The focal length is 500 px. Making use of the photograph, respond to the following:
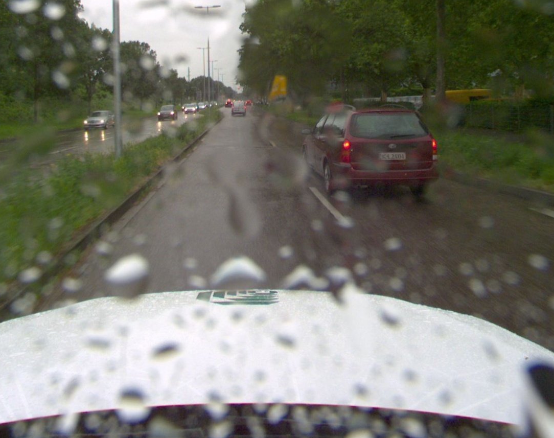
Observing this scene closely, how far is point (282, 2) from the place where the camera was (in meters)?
25.4

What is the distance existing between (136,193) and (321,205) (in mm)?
2924

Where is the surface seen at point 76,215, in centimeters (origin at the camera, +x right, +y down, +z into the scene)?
(-208, -3, 505)

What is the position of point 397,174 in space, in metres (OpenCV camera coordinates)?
(1.67, -0.65, 7.28)

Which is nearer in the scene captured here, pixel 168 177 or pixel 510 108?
pixel 168 177

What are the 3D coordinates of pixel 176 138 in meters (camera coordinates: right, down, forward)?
(-3.26, -2.48, 15.41)

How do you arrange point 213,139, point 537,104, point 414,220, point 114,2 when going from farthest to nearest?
point 537,104, point 213,139, point 114,2, point 414,220

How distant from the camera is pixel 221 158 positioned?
44.2 feet

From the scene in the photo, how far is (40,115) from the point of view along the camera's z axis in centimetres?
4488

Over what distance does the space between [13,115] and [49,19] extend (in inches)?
420

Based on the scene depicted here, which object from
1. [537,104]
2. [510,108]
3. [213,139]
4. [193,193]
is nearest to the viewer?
[193,193]

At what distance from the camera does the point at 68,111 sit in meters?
53.1

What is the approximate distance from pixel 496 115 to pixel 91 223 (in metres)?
26.8

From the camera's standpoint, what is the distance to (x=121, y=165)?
337 inches

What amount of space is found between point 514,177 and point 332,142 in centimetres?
398

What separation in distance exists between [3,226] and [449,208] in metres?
5.15

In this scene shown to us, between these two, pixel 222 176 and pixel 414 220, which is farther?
pixel 222 176

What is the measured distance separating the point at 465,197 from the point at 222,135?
1643 centimetres

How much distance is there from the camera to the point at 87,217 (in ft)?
19.1

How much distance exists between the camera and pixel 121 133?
10.5 meters

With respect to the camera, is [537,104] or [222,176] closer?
[222,176]

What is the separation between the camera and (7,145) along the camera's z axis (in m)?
27.0

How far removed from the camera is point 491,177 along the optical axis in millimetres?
9505
